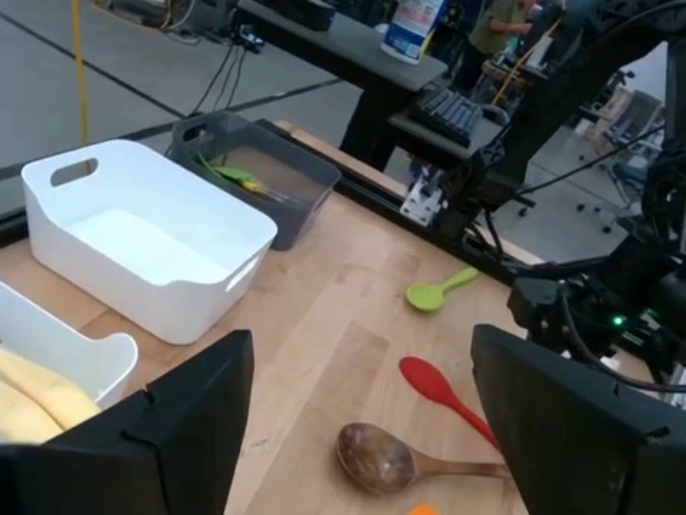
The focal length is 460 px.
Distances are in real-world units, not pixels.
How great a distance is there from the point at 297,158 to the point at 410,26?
68.4 cm

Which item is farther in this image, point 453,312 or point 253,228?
point 453,312

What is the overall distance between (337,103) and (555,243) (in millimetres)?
2104

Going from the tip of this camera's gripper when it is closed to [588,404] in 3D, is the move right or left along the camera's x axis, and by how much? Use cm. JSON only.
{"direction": "right", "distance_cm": 3.2}

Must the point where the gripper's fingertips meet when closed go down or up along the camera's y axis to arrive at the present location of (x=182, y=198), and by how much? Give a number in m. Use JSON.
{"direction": "up", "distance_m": 0.081}

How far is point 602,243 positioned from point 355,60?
11.385ft

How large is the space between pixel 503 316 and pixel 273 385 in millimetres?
381

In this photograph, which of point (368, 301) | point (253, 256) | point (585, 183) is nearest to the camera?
point (253, 256)

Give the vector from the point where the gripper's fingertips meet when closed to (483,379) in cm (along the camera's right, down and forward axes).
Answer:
(2.7, 0.6, -0.9)

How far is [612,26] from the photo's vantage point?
1.665 feet

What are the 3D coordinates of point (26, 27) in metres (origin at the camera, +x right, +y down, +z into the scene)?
(-2.213, -1.606, 3.084)

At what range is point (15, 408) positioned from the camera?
0.210 metres

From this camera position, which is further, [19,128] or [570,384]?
[19,128]

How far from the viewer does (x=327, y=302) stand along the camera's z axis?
0.519 metres

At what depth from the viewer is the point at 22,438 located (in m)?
0.199

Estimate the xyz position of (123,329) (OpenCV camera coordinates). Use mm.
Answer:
(-185, 61, 378)

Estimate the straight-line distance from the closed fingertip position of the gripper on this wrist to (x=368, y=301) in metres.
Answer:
0.445

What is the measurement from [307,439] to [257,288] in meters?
0.180

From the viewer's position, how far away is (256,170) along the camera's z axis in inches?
26.23

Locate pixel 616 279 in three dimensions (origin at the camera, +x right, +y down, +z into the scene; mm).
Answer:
(248, 20, 434)

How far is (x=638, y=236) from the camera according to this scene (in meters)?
0.421

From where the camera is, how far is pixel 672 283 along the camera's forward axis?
398 mm

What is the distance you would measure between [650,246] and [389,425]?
27.4cm

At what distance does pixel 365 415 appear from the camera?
412mm

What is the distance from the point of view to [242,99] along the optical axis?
11.027ft

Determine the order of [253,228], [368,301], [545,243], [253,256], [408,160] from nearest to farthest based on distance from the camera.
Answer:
[253,256]
[253,228]
[368,301]
[408,160]
[545,243]

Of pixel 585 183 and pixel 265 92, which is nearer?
pixel 265 92
